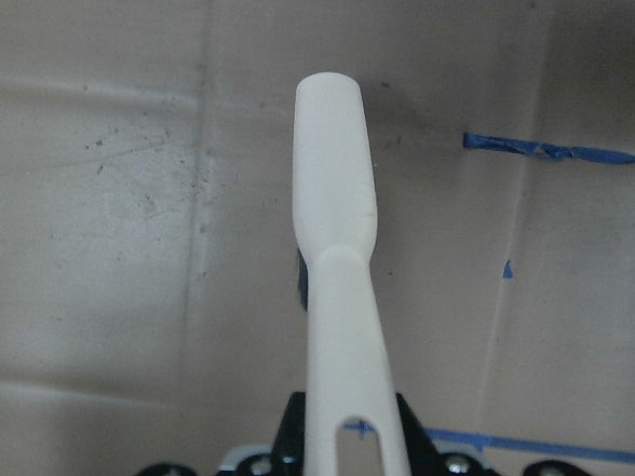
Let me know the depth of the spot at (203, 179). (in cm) roughly 38.7 cm
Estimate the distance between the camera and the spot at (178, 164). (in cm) roughly 38.5 cm
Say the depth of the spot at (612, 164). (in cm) roughly 37.9 cm
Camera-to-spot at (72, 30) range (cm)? roughly 37.3 cm
